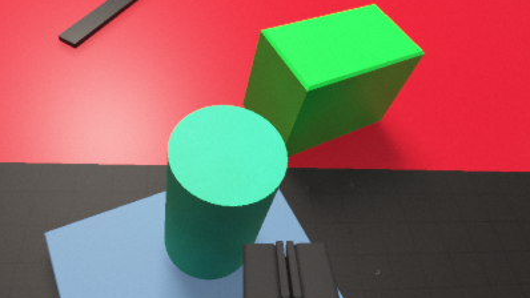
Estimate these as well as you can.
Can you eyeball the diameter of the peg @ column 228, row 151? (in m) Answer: 0.041m
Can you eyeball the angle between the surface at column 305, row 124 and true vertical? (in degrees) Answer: 0°
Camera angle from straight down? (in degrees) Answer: 37°
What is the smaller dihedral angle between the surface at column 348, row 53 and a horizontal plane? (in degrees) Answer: 0°
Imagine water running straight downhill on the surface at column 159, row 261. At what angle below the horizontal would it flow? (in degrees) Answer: 0°
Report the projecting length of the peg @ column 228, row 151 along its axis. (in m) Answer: 0.070m
